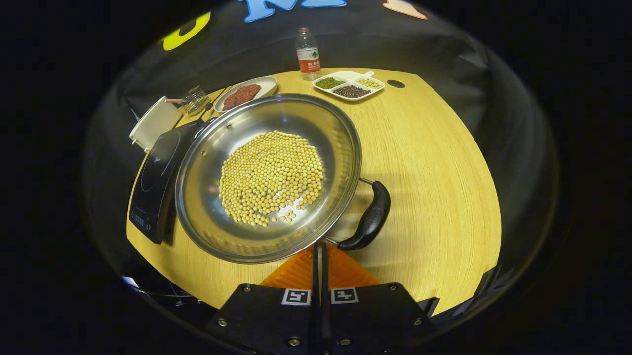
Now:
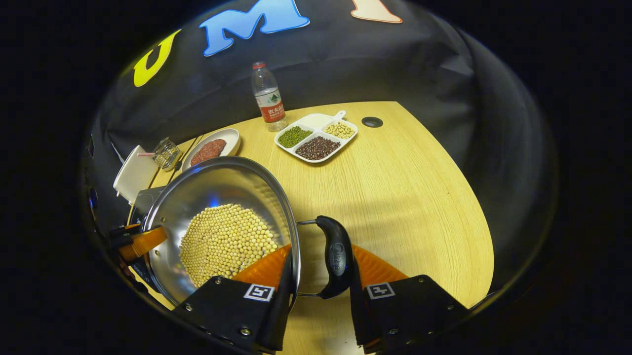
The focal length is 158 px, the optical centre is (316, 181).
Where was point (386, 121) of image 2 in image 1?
[408, 85]
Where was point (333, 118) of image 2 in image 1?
[363, 75]
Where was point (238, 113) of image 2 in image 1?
[272, 67]
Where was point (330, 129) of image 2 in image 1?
[361, 82]
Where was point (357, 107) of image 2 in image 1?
[383, 72]
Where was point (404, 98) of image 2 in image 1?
[424, 74]
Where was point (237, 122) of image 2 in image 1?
[270, 74]
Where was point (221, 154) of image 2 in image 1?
[256, 94]
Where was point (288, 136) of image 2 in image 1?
[323, 83]
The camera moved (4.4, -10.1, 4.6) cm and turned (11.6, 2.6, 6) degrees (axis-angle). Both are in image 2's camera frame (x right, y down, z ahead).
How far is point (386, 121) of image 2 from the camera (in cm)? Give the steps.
Same point in image 1: (408, 85)
Lens distortion: too large to triangulate
Estimated depth ≈ 36.1 cm
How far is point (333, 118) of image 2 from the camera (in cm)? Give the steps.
Same point in image 1: (363, 75)
Lens distortion: too large to triangulate
Estimated depth ≈ 36.9 cm
